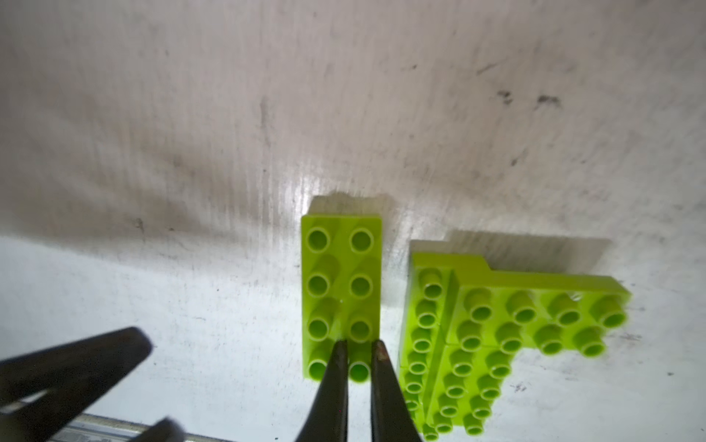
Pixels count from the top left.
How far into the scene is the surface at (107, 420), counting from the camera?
It's about 17.9 centimeters away.

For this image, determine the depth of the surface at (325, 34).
Maybe 7.7 centimeters.

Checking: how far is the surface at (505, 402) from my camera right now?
Approximately 16.0 centimeters.

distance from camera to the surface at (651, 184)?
About 9.7 centimeters.

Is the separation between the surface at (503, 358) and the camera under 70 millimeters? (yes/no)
no

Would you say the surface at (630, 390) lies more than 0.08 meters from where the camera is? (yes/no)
yes

